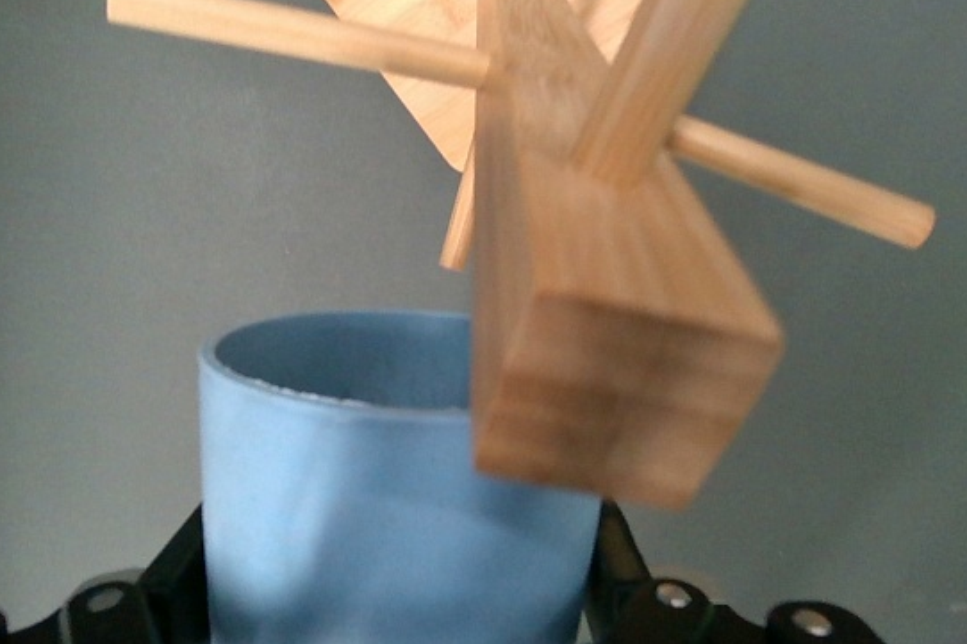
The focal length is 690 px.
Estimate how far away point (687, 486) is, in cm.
7.2
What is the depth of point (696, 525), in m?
0.567
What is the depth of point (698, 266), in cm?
6.8
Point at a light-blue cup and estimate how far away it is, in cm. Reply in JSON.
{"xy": [386, 575], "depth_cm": 9.7}
